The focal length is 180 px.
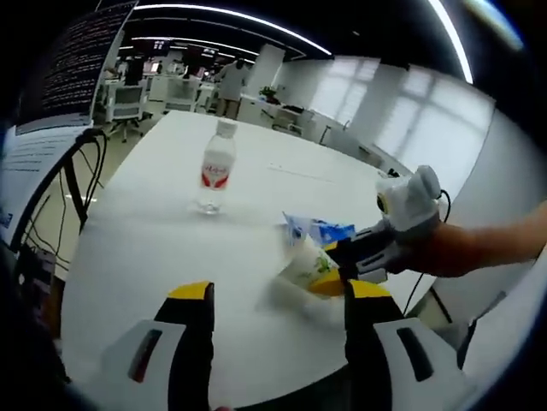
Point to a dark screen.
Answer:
(81, 56)

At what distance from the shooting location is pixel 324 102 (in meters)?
3.719

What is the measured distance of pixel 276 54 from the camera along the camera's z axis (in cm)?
425.7

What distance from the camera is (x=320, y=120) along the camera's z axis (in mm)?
3788

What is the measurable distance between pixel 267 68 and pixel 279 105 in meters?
2.636

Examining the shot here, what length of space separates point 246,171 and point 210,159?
26.8 centimetres

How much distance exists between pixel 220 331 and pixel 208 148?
269 millimetres

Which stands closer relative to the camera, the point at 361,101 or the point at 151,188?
the point at 151,188

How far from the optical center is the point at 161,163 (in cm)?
41.2

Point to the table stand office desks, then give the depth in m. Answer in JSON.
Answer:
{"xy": [157, 89], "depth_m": 3.404}

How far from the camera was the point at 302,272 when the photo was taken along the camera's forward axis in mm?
214

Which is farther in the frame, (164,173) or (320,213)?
(320,213)

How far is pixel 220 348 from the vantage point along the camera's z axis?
0.545ft

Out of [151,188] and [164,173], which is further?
[164,173]

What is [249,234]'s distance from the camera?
1.132ft

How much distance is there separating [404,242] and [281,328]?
0.198m

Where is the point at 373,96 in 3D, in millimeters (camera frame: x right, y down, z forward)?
(1735, -1992, 2582)

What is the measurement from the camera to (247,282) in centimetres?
26.2

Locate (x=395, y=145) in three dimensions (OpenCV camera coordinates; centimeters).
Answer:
(180.7, -93.1, 231.6)
